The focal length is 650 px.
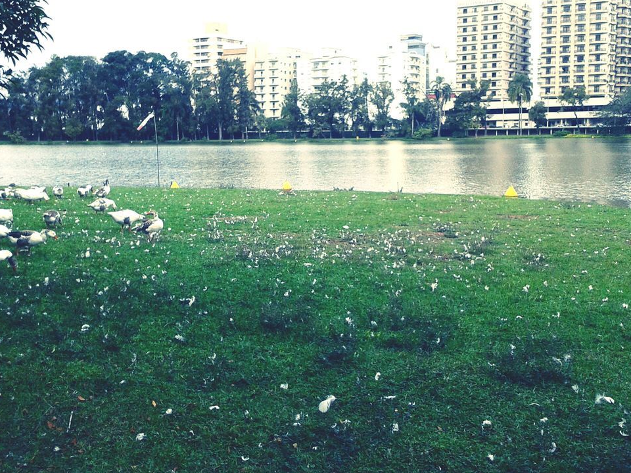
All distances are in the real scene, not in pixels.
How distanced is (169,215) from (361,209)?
256 inches

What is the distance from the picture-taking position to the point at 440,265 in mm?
13572

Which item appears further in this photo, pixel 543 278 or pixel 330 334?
pixel 543 278

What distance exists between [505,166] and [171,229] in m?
46.9

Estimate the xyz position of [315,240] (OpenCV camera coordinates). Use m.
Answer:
(0.00, 0.11, 16.22)

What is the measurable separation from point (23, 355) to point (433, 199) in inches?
787

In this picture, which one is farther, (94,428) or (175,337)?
(175,337)

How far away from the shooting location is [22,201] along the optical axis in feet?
75.4

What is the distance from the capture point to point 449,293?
450 inches

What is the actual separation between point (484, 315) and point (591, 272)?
398 cm

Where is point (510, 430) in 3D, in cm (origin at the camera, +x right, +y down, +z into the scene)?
(218, 217, 742)

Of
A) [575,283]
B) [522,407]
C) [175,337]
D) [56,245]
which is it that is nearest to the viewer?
[522,407]

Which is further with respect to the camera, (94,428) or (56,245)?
(56,245)

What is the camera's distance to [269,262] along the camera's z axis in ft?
44.2

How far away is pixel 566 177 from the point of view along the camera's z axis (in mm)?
46450

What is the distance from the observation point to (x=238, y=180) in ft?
148

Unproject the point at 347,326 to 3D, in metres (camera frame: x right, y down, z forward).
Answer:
(0.47, 1.35, 9.80)

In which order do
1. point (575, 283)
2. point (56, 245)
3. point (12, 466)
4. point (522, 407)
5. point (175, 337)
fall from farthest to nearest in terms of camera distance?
point (56, 245), point (575, 283), point (175, 337), point (522, 407), point (12, 466)

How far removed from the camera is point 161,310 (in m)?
10.4

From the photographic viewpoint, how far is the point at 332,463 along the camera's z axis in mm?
6835

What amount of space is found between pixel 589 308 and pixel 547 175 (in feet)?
134

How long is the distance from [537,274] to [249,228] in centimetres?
802

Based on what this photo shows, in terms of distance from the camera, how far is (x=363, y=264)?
1353 cm
